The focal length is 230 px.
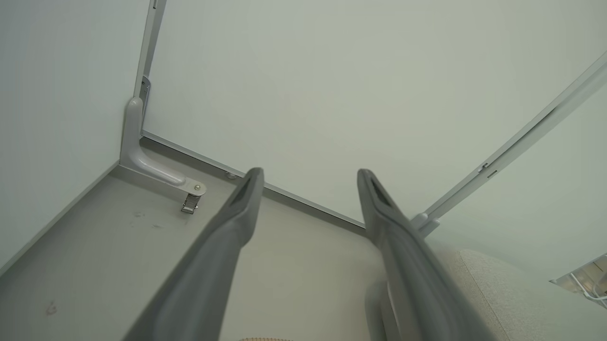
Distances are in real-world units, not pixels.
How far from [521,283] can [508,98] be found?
1.530 feet

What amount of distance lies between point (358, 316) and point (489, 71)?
73.9cm

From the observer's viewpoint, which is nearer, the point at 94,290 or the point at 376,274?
the point at 94,290

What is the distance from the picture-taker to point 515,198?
0.788m

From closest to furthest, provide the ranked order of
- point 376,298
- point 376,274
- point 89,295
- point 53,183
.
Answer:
1. point 53,183
2. point 89,295
3. point 376,298
4. point 376,274

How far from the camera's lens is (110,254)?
458 millimetres

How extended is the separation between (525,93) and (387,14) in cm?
43.8

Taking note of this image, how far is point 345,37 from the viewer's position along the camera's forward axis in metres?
0.506

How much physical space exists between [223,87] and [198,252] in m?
0.570

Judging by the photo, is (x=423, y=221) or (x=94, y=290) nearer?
(x=94, y=290)

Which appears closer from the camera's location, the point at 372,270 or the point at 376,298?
the point at 376,298

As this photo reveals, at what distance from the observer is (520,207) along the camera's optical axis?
0.814m

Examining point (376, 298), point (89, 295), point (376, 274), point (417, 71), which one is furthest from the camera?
point (376, 274)

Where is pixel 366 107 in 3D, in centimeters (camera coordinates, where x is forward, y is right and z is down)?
(60.2, 16.4, -14.8)

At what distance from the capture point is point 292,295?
600 millimetres

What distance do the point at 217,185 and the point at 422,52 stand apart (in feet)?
2.217

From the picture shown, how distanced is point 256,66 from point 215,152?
11.15 inches

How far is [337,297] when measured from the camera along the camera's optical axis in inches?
26.21

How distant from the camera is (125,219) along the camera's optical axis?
52.2cm

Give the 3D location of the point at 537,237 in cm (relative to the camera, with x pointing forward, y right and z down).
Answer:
(91.6, 97.7, 31.3)

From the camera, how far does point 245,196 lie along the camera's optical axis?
0.090 m

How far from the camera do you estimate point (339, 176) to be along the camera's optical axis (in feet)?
2.403

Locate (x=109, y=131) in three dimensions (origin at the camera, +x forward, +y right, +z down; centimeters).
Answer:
(43.3, -37.6, -6.1)
